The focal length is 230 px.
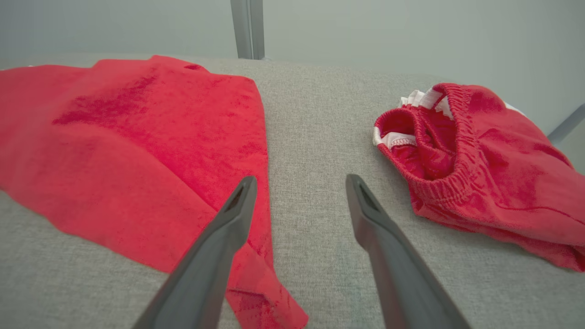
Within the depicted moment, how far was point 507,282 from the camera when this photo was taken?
5.56 inches

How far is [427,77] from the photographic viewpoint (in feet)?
1.145

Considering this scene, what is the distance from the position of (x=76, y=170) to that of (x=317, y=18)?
0.566 m

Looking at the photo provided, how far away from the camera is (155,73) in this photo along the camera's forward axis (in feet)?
0.655

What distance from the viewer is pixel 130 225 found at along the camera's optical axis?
140 millimetres

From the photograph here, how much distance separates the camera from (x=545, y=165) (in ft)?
0.482

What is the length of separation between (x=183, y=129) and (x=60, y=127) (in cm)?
8.3

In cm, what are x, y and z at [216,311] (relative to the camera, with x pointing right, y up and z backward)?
(-2.2, -4.3, -6.5)

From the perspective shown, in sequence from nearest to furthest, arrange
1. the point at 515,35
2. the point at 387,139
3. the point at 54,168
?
the point at 54,168 < the point at 387,139 < the point at 515,35

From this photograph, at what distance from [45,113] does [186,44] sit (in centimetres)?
52.2

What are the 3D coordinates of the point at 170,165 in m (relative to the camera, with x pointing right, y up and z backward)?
(-0.090, -0.002, -0.165)

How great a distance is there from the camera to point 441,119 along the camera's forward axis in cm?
20.5

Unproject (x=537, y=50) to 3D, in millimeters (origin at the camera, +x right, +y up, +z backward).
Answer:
(632, 289, -541)

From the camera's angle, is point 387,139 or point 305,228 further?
point 387,139

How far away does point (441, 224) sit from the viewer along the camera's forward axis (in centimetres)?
16.0

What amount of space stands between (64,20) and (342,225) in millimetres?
857

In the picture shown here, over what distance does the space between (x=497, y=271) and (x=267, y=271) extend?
15.4cm

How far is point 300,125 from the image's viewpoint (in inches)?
8.80

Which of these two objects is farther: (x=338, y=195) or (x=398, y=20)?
(x=398, y=20)

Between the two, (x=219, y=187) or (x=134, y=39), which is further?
(x=134, y=39)

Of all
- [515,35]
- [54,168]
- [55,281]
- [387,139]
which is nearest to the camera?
[55,281]

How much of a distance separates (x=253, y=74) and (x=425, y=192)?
0.245 m

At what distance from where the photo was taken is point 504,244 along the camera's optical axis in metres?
0.158
